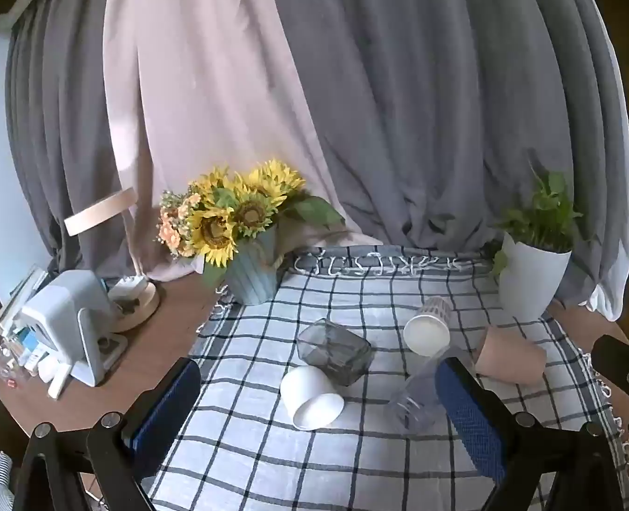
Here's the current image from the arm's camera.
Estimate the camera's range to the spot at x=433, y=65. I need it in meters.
0.427

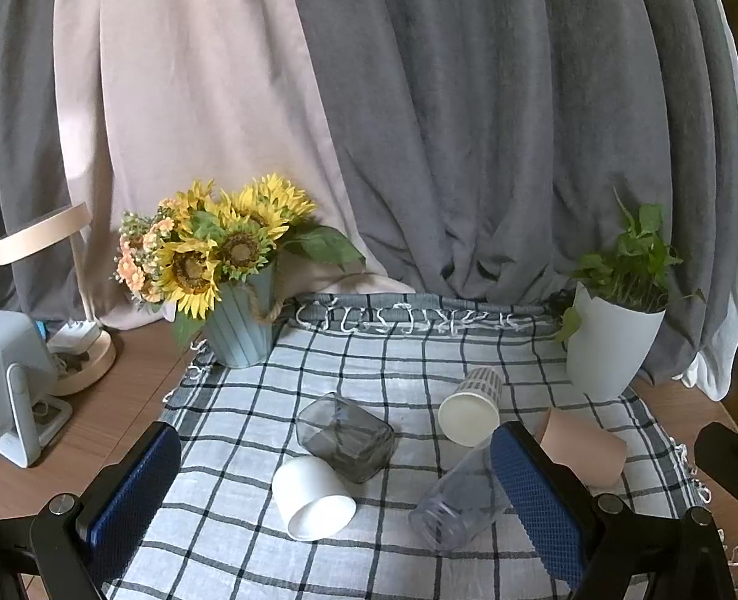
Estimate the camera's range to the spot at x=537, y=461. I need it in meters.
0.083

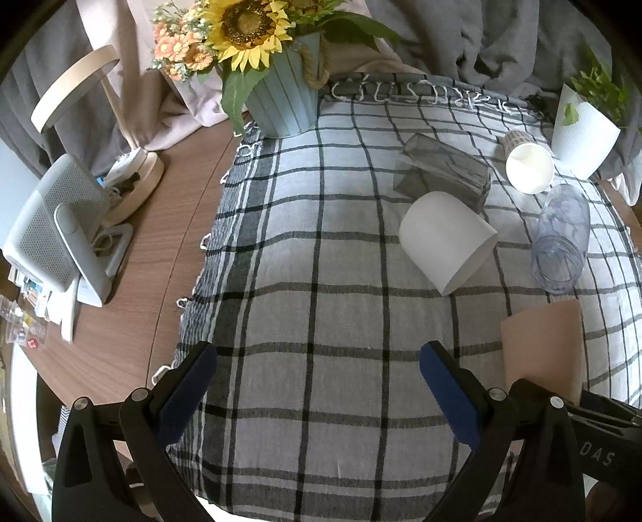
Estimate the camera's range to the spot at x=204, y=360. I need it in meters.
0.091

